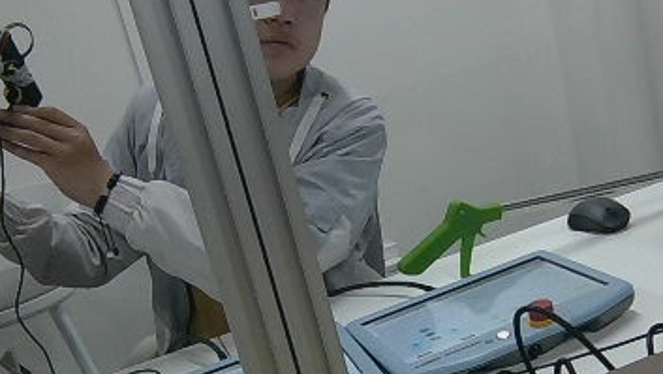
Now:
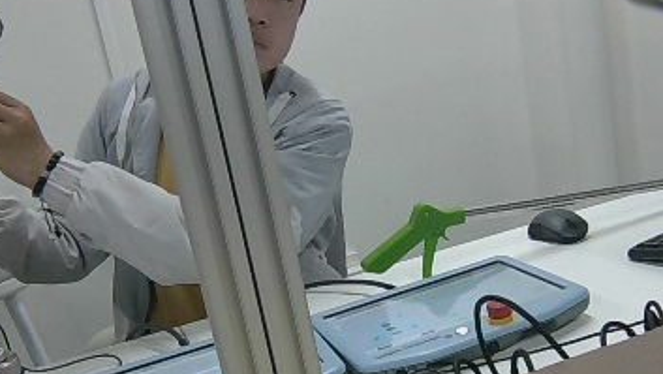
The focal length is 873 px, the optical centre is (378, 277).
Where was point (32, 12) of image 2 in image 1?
[61, 23]
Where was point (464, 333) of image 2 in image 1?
[505, 337]
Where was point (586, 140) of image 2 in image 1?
[625, 118]
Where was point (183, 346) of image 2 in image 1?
[222, 360]
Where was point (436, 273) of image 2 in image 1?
[475, 272]
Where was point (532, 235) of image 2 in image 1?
[572, 226]
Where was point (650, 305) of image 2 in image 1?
out of view
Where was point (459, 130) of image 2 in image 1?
[493, 116]
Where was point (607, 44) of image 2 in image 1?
[642, 19]
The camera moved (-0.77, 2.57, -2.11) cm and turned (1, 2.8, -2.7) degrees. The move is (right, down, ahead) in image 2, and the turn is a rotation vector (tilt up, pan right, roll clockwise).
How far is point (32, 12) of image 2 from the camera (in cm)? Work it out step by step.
In image 1: (61, 23)
Lens distortion: small
Corrected for the turn = (61, 23) rotated by (-1, -2.8, 2.7) degrees = (26, 19)
Parallax in y = 19 - 12 = 7 px, too small to triangulate
Depth by eye ≈ 222.4 cm
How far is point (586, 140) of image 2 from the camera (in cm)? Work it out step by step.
In image 1: (625, 118)
Lens distortion: small
Corrected for the turn = (625, 118) rotated by (-1, -2.8, 2.7) degrees = (586, 146)
Parallax in y = 146 - 140 = 6 px, too small to triangulate
Depth by eye ≈ 267.2 cm
